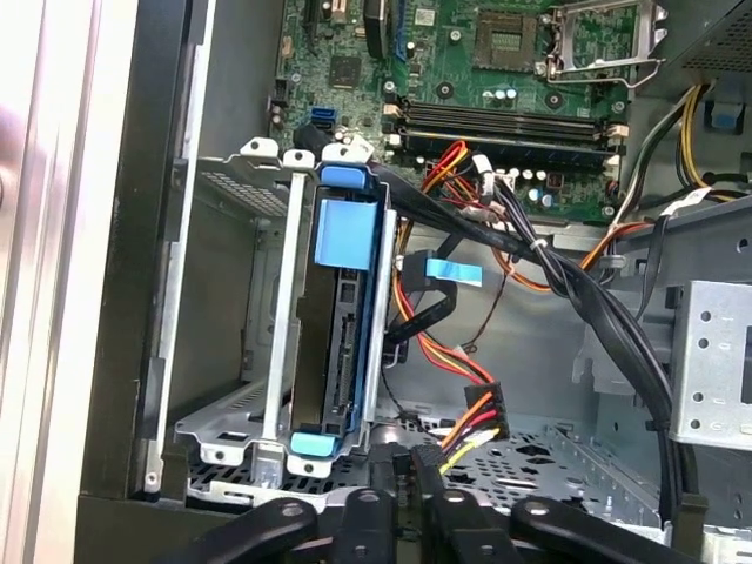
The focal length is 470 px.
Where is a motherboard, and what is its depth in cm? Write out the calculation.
Position in the image: (408, 76)
Opposite edges: (277, 70), (625, 120)
Size in pixels = sqrt((625 - 277)^2 + (120 - 70)^2) = 352 px
Physical size ≈ 24.3 cm
Distance from the camera = focal length * physical size / size in pixels = 470 * 24.3 / 352 = 32.4 cm
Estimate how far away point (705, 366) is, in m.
0.171
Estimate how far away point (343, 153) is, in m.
0.186
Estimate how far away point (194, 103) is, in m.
0.177
